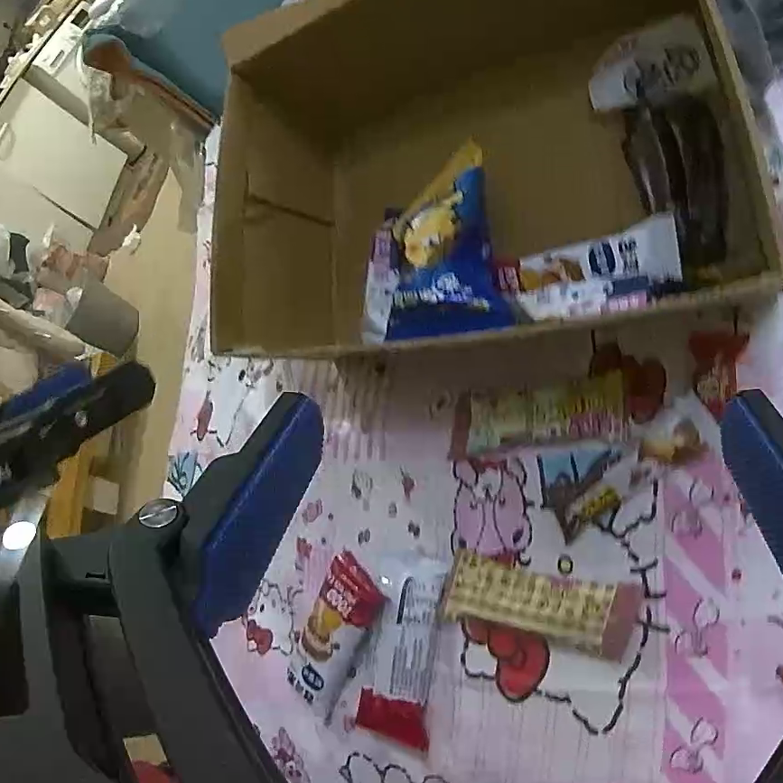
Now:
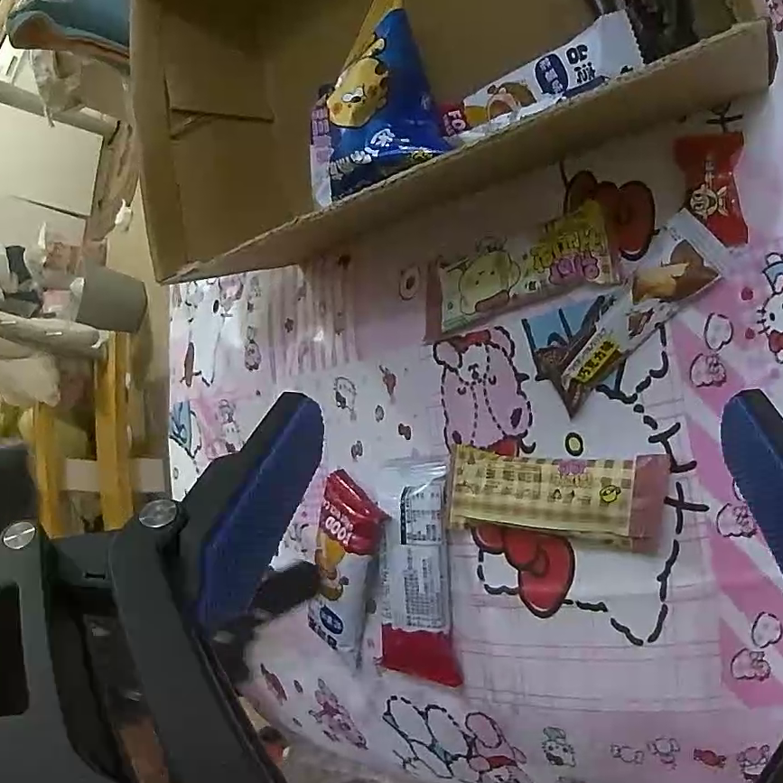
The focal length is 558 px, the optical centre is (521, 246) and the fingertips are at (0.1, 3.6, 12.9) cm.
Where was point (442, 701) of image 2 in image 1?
[405, 762]
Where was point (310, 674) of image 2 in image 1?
[274, 722]
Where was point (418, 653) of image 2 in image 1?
[393, 717]
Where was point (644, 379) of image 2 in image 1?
[633, 522]
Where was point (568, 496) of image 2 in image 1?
[555, 606]
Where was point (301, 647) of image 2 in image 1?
[273, 697]
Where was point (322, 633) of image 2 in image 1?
[300, 688]
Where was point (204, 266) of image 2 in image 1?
[263, 353]
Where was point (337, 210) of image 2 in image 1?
[400, 345]
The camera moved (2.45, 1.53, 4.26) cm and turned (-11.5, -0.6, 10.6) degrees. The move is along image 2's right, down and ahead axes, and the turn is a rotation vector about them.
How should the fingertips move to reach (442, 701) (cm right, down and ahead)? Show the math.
Same point in image 1: (405, 762)
Lens distortion: too large to triangulate
Depth ≈ 19.0 cm
Right of the camera ≈ -3.6 cm
Down from the camera ≈ 20.8 cm
From the fingertips = (right, down, depth) − fingertips = (-3.6, 20.8, 19.0) − (0.1, 3.6, 12.9) = (-3.7, 17.2, 6.1) cm
Would closing now pinch that exact spot? no
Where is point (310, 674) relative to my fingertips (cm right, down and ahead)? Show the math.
Same point in image 1: (274, 722)
Lens distortion: too large to triangulate
Depth ≈ 23.4 cm
Right of the camera ≈ -12.2 cm
Down from the camera ≈ 24.7 cm
From the fingertips = (right, down, depth) − fingertips = (-12.2, 24.7, 23.4) − (0.1, 3.6, 12.9) = (-12.3, 21.1, 10.5) cm
Would closing now pinch that exact spot? no
